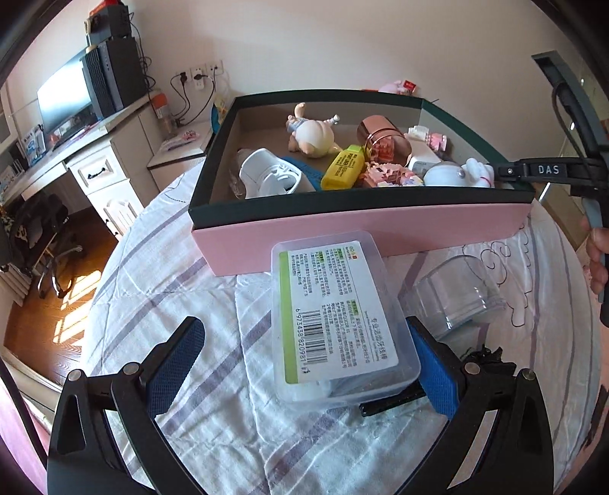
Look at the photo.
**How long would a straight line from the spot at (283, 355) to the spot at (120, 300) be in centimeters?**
About 13.8 centimeters.

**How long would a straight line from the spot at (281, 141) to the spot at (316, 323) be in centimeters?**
About 23.4 centimeters.

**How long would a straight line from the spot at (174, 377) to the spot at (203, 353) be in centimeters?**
About 4.6 centimeters.

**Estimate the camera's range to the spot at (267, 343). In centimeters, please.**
The depth is 12.3 centimeters.

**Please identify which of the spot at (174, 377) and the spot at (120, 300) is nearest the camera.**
The closer one is the spot at (174, 377).

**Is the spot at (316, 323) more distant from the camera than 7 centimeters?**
yes

